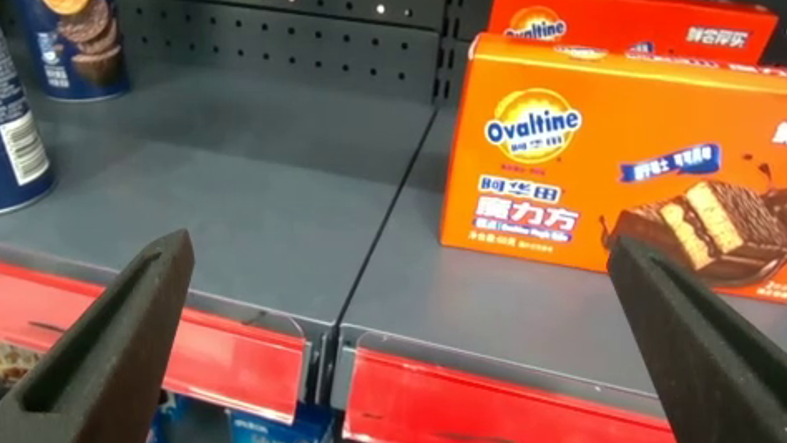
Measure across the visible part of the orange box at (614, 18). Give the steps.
Actual span ≈ 17.2 cm
Edge pixels: (494, 5), (771, 36)
Span in pixels = √((771 - 494)² + (36 - 5)²) = 279 px
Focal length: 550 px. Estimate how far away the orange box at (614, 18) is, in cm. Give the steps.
Depth = focal length × actual span / span in pixels = 550 × 17.2 / 279 = 33.9 cm
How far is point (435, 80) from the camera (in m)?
0.444
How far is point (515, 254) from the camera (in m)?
0.283
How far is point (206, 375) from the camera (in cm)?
25.7
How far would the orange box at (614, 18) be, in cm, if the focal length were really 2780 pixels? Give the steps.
Depth = focal length × actual span / span in pixels = 2780 × 17.2 / 279 = 171.4 cm
